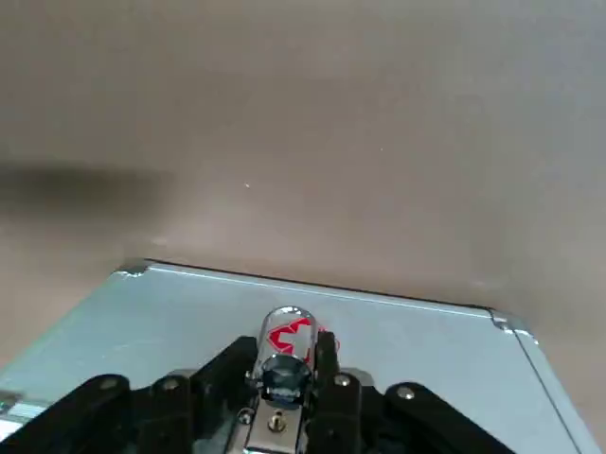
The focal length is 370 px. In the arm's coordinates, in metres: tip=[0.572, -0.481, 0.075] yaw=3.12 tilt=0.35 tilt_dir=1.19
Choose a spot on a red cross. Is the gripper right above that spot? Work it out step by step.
Red cross: pixel (288, 338)
Going straight down, the gripper lands at: (286, 344)
Offset right in the image ≈ 0.000 m
Offset up in the image ≈ 0.001 m
Image right, in the arm's axes = (cos(yaw), sin(yaw)) = (cos(3.12), sin(3.12)) = (-1.000, 0.022)
Image up, in the arm's axes = (-sin(yaw), cos(yaw)) = (-0.022, -1.000)
Move = offset right × image right + offset up × image up = 0.000 × (-1.000, 0.022) + 0.001 × (-0.022, -1.000) = (0.000, -0.001) m
New position = tip + move = (0.572, -0.481) + (0.000, -0.001) = (0.572, -0.482) m
Length of the move = √(0.000² + (-0.001)²) = 0.001 m
Lined up (within 0.02 m)? 0.001 < 0.02, so yes
